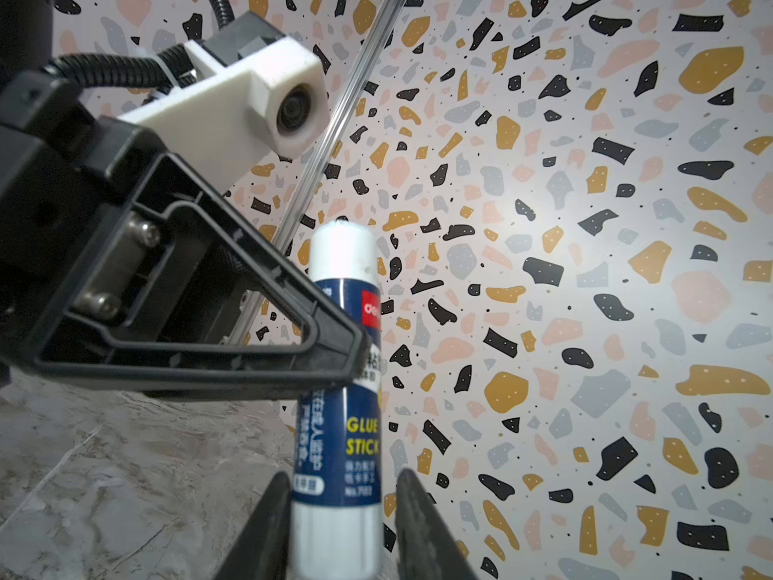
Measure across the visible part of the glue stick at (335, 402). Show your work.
True span ≈ 2.2 cm
Edges: (298, 402), (378, 402)
Apparent span = 378 - 298 = 80 px
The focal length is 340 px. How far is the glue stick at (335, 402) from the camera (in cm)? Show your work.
Distance = focal length * true span / apparent span = 340 * 2.2 / 80 = 9.4 cm
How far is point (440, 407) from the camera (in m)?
0.584
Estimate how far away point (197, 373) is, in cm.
8.7
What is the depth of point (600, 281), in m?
0.489
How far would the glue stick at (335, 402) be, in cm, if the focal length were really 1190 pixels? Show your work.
Distance = focal length * true span / apparent span = 1190 * 2.2 / 80 = 32.7 cm
